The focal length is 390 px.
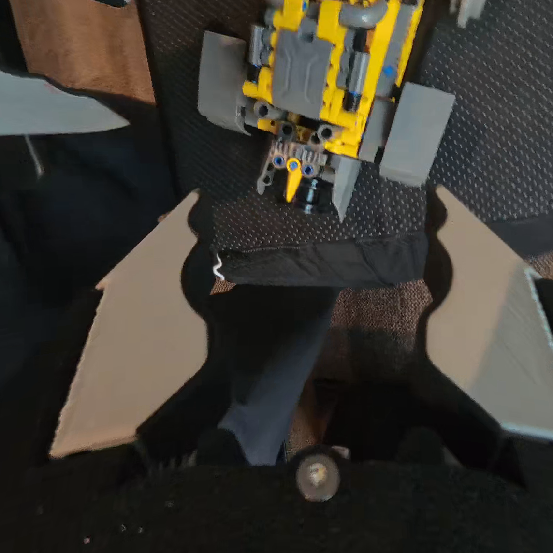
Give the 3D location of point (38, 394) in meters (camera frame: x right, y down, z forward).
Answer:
(-0.039, 0.019, 0.074)

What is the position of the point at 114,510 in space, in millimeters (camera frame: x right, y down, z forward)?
(-19, 28, 55)

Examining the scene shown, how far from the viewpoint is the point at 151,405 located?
70mm

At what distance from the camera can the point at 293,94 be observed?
6.55 inches

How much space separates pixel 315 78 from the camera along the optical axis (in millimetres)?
157

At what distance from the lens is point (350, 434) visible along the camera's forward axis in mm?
801

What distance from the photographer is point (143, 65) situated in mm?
957

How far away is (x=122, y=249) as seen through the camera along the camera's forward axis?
0.353 metres

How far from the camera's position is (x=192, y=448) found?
0.250 feet

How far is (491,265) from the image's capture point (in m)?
0.091

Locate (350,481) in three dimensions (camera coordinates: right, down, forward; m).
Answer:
(0.010, 0.026, 0.055)

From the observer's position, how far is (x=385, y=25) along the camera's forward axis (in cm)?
16.6
